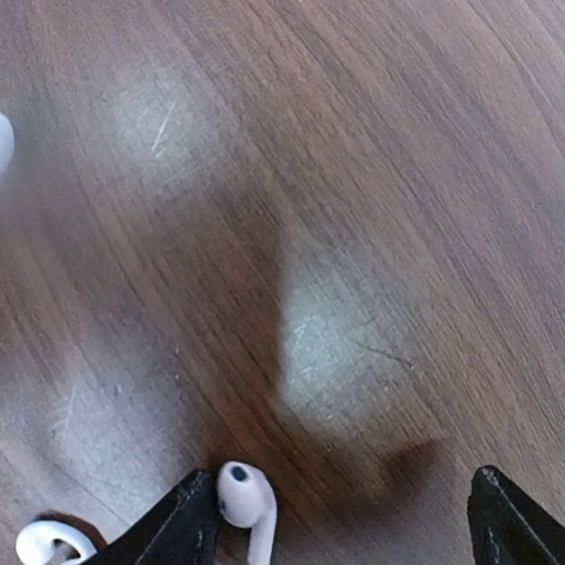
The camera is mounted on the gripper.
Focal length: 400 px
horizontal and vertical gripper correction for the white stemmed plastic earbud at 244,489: 26 mm left, then 2 mm up
